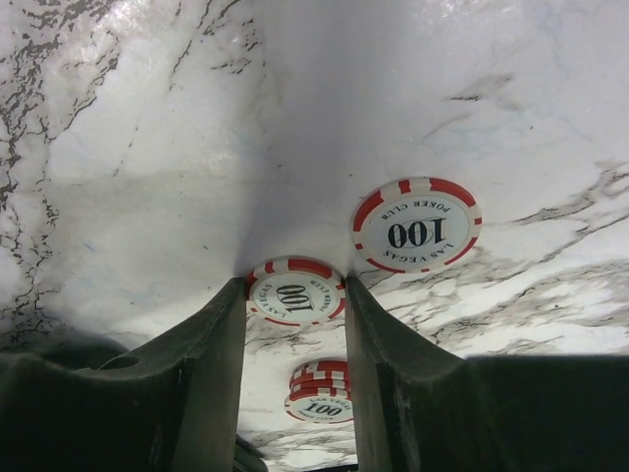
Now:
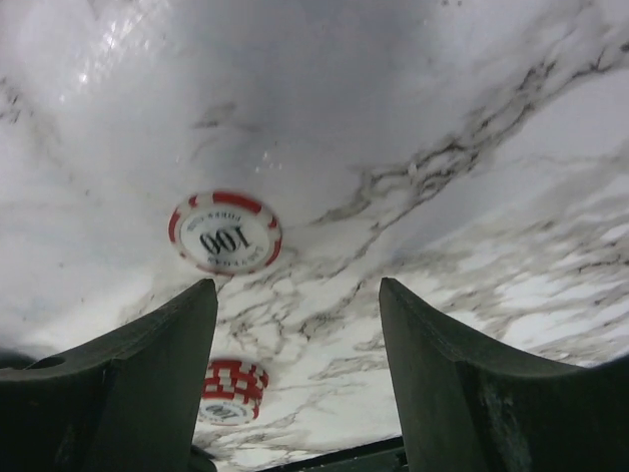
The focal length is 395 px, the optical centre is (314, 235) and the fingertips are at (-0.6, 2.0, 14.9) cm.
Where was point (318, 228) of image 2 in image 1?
[518, 228]
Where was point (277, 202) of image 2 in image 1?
[493, 196]
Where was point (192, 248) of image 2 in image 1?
[375, 238]
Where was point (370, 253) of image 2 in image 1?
[559, 257]
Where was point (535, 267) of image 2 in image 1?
out of view
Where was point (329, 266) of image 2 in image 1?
[506, 268]
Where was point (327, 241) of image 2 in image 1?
[520, 241]
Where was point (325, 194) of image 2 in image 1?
[549, 191]
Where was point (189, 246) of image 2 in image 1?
[371, 237]
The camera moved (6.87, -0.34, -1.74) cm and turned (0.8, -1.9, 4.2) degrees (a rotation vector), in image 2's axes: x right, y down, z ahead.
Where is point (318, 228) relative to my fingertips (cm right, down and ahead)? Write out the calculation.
In image 1: (518, 228)
Lens distortion: small
Corrected for the turn = (518, 228) rotated by (-0.8, 1.9, -4.2) degrees = (534, 218)
Disparity in x = 534 - 318 = 216 px
Pixels from centre = 534 - 314 = 220 px
Depth = (focal length * move right - pixels from centre * move ahead) / disparity = (395 * 6.87 - 220 * (-1.74)) / 216 = (2713.65 - (-382.8)) / 216 = 3096.45 / 216 = 14.3 cm
Right of the camera = (x - centre x) * depth / focal length = (318 - 314) * 14.3 / 395 = 0.1 cm
Down from the camera = (y - centre y) * depth / focal length = (228 - 235) * 14.3 / 395 = -0.3 cm
From the fingertips = (right, down, depth) - fingertips = (0.1, -0.3, 14.3) - (-0.6, 2.0, 14.9) = (0.7, -2.3, -0.6) cm
Between the fingers? no
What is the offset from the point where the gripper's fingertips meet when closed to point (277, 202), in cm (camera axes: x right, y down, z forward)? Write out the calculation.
In image 1: (493, 196)
Lens distortion: small
Corrected for the turn = (493, 196) rotated by (-0.8, 1.9, -4.2) degrees = (506, 187)
Disparity in x = 506 - 277 = 229 px
Pixels from centre = 506 - 314 = 192 px
Depth = (focal length * move right - pixels from centre * move ahead) / disparity = (395 * 6.87 - 192 * (-1.74)) / 229 = (2713.65 - (-334.08)) / 229 = 3047.73 / 229 = 13.3 cm
Right of the camera = (x - centre x) * depth / focal length = (277 - 314) * 13.3 / 395 = -1.2 cm
Down from the camera = (y - centre y) * depth / focal length = (202 - 235) * 13.3 / 395 = -1.1 cm
From the fingertips = (right, down, depth) - fingertips = (-1.2, -1.1, 13.3) - (-0.6, 2.0, 14.9) = (-0.6, -3.1, -1.6) cm
Between the fingers? no
